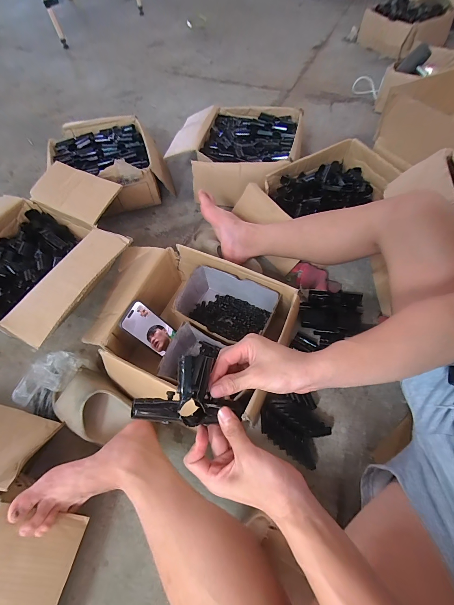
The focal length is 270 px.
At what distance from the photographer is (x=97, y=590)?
0.451 metres

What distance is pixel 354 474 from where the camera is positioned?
511 mm

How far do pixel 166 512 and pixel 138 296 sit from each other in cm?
38.8

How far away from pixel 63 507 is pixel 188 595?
26.4 centimetres

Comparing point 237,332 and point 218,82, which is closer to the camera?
point 237,332

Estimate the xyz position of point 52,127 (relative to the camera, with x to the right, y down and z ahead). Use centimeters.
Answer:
(-77.6, -78.0, 119.6)

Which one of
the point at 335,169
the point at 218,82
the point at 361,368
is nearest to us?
the point at 361,368

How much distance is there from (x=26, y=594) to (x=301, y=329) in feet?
2.122

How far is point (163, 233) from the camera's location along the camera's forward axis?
33.69 inches

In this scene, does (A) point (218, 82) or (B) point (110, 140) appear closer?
(B) point (110, 140)

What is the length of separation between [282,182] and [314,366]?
2.032ft

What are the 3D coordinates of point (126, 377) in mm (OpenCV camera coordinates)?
(-198, 146, 528)

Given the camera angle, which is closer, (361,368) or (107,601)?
(361,368)

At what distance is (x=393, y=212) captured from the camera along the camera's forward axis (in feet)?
1.637

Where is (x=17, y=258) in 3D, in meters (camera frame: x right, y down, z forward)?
(-0.568, -0.119, 0.727)

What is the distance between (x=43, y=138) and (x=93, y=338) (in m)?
1.085

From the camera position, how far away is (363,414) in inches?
22.09

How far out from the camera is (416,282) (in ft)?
1.559

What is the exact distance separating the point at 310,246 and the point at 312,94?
3.487 ft

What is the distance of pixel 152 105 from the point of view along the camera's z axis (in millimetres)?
1281

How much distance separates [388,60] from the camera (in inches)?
52.38

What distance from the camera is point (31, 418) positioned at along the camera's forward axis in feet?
1.783

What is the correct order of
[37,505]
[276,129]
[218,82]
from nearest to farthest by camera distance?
[37,505] < [276,129] < [218,82]
